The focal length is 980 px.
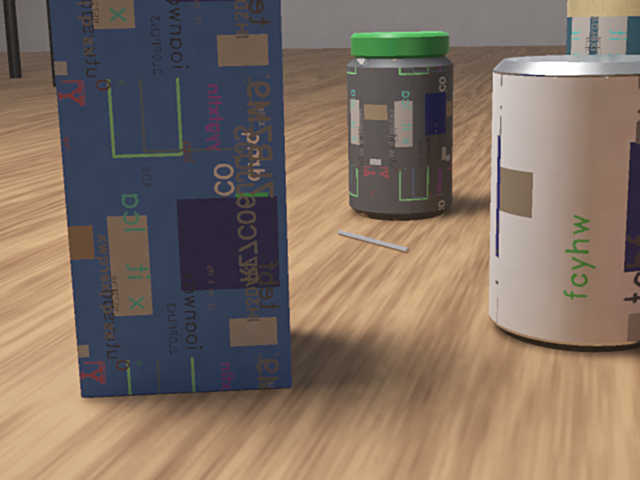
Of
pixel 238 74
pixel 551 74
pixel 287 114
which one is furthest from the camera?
pixel 287 114

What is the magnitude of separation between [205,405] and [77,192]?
0.275 feet

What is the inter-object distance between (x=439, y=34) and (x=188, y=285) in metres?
0.329

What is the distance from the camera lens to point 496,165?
0.390 m

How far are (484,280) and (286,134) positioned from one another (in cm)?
63.9

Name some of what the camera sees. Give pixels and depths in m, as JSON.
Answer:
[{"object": "can", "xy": [566, 201], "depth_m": 0.364}]

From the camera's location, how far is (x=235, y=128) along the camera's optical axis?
32.6 centimetres

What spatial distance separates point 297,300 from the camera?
45.6 centimetres

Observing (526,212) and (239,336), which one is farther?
(526,212)

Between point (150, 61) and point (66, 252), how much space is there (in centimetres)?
26.5

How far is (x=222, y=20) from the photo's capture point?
12.52 inches

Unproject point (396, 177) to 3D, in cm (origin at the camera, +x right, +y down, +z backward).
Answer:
(4.8, -3.9, -61.4)

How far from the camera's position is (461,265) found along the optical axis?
0.513 metres

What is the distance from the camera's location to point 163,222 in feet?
1.087

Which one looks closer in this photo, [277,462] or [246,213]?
[277,462]

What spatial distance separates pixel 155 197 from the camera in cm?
32.9

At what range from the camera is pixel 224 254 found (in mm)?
335

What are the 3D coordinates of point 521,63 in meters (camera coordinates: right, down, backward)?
(0.076, -0.067, -0.371)
